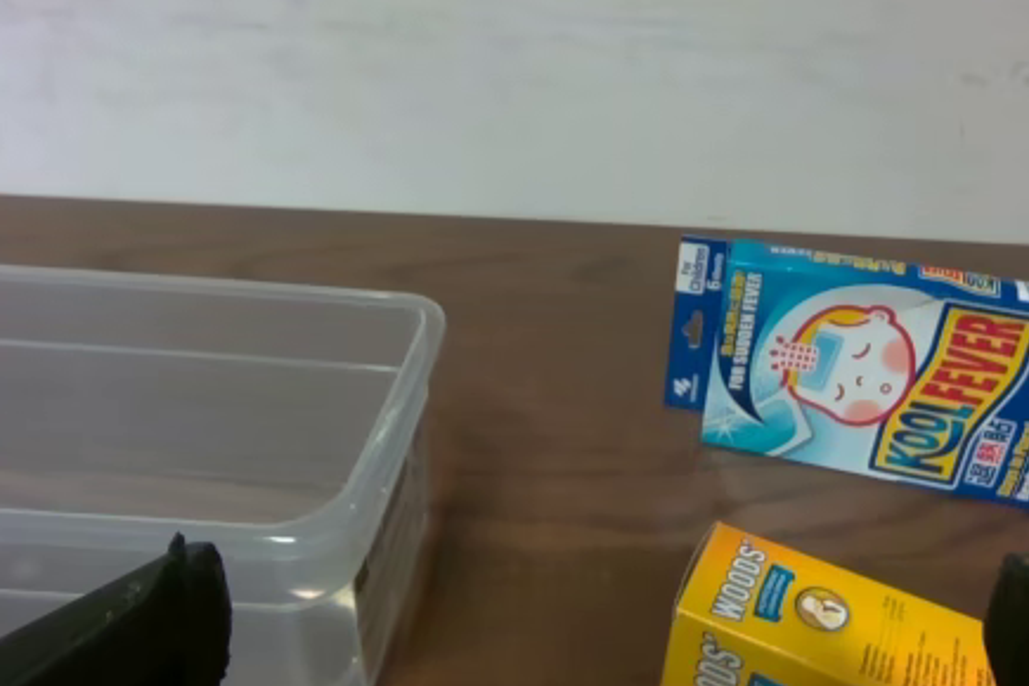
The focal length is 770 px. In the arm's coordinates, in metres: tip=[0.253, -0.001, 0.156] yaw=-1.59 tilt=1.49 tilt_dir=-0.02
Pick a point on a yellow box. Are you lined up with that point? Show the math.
Yellow box: at (838, 670)
Spot straight below the gripper: below the picture
Error right in the picture ~ 0.066 m
Error up in the picture ~ 0.074 m
Picture right, in the arm's axes = (cos(yaw), sin(yaw)) = (cos(-1.59), sin(-1.59)) = (-0.019, -1.000)
Picture up, in the arm's axes = (-sin(yaw), cos(yaw)) = (1.000, -0.019)
Move = error right * picture right + error up * picture up = 0.066 * (-0.019, -1.000) + 0.074 * (1.000, -0.019) = (0.073, -0.067) m
Target = tip + move = (0.253, -0.001) + (0.073, -0.067) = (0.326, -0.068) m
Length of the move = sqrt(0.073**2 + (-0.067)**2) = 0.099 m
Lined up (within 0.02 m)? 0.099 >= 0.02, so no
